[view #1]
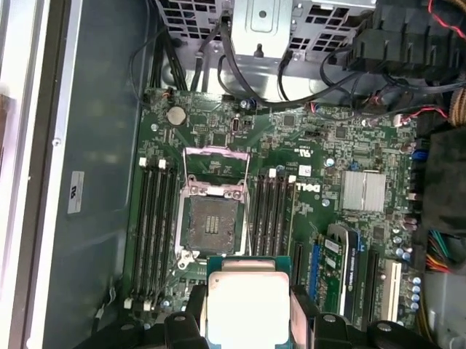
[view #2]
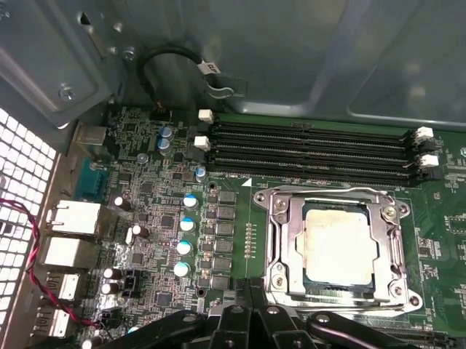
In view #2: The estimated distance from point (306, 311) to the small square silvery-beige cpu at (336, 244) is 4.3 centimeters.
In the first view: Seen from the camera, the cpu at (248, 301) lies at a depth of 14.8 centimeters.
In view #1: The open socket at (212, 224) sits 31.2 centimeters from the camera.
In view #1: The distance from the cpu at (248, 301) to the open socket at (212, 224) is 16.6 centimeters.
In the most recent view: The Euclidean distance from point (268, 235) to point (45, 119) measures 13.8 centimeters.
